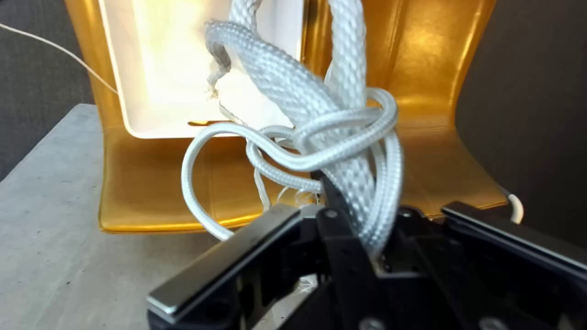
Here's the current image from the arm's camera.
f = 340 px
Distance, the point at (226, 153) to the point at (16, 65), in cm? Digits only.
126.0
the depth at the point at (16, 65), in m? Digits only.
1.371
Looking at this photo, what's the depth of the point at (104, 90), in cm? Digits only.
69.3
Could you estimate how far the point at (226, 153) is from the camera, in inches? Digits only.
27.2
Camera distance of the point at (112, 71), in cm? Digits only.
68.0
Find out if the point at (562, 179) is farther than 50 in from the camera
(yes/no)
Yes.
